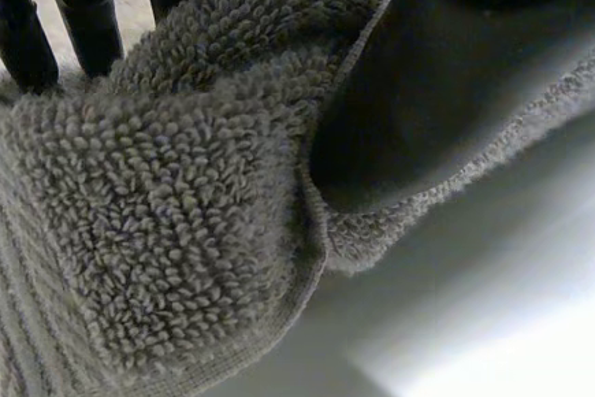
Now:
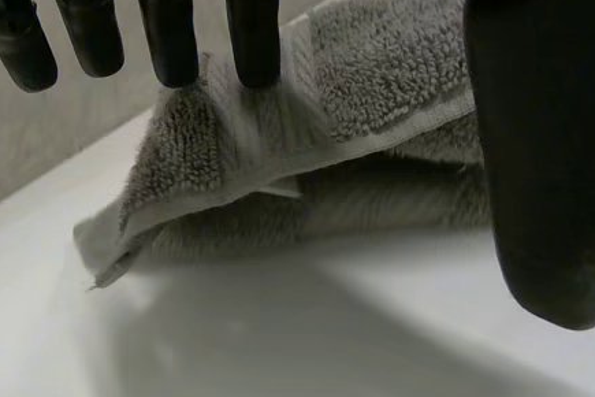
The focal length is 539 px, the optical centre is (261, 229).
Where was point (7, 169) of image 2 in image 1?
out of view
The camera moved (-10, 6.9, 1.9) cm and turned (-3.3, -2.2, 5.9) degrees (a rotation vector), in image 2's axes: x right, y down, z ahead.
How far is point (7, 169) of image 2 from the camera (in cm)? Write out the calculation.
Match in image 1: out of view, so can't triangulate
Estimated depth ≈ 57.7 cm
